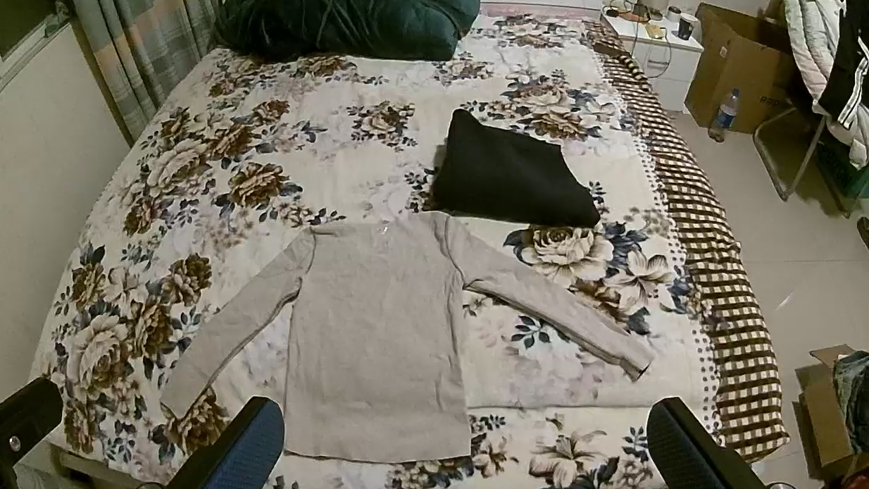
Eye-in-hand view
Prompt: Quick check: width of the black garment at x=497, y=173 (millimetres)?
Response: 348 mm

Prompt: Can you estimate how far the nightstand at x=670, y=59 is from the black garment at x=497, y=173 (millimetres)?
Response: 1509 mm

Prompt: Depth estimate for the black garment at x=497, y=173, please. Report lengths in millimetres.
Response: 937 mm

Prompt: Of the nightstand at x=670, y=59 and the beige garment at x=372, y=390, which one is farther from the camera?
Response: The nightstand

